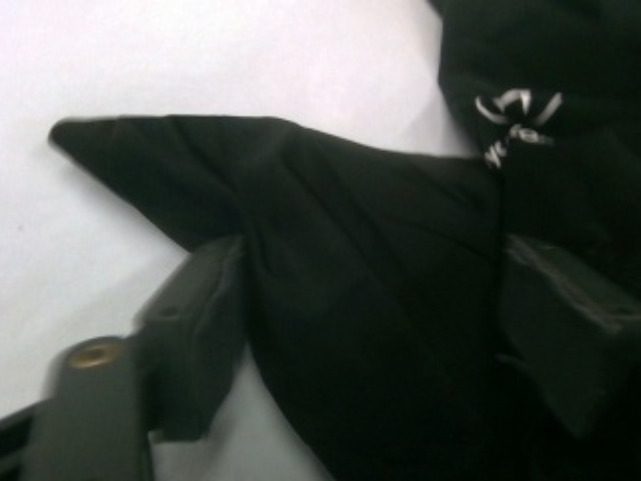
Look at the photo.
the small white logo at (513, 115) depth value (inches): 6.0
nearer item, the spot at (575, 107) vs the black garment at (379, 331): black garment at (379, 331)
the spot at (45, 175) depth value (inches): 4.5
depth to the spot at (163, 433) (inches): 2.7
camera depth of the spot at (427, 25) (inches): 7.1
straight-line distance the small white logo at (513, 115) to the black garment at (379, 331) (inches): 4.1
